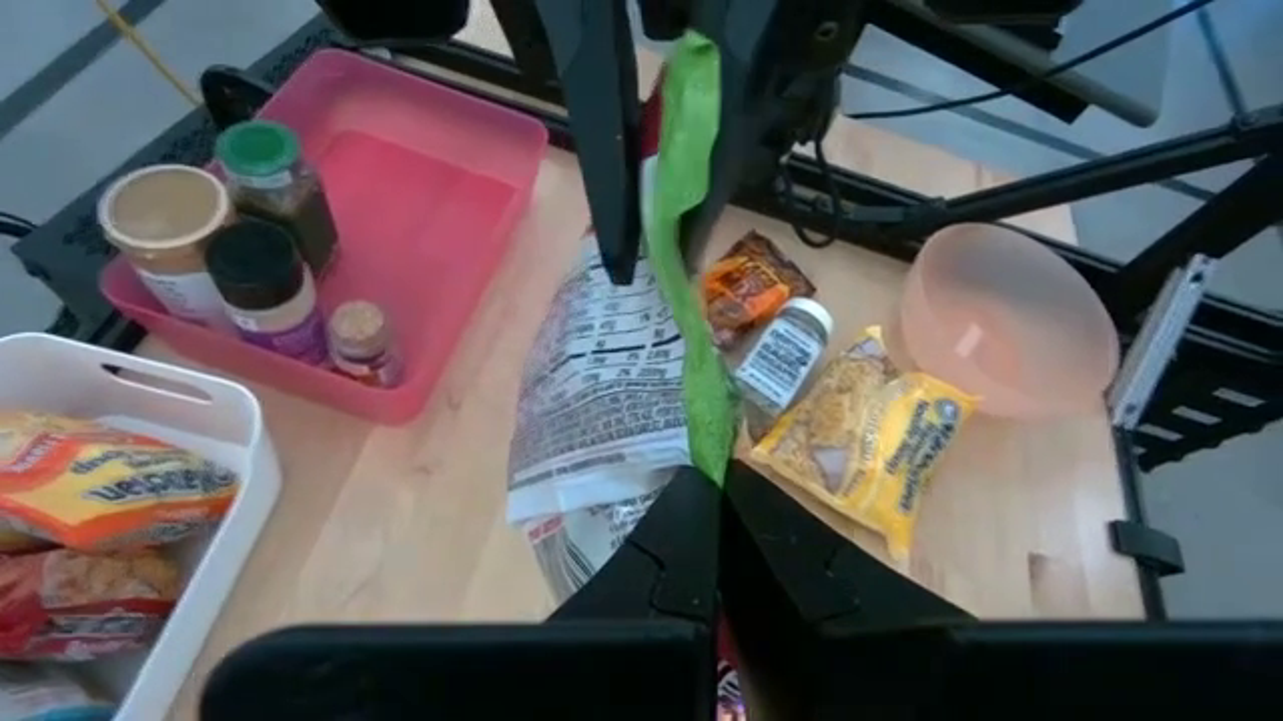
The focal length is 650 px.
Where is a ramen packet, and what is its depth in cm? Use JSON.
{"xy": [857, 443], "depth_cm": 43.6}
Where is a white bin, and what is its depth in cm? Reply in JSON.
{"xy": [175, 403], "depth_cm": 36.6}
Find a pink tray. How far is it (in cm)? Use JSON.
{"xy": [425, 157], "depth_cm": 53.8}
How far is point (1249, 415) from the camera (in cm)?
64.4
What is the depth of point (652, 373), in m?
0.118
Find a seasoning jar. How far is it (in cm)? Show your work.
Position in the image: (273, 181)
Endpoints: (240, 123), (322, 272)
Size in the image = sqrt((322 - 240)^2 + (272 - 123)^2) = 170 px
Actual size: about 10.4 cm
Depth = focal length * actual size / size in the image = 650 * 10.4 / 170 = 39.8 cm
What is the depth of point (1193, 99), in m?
2.589
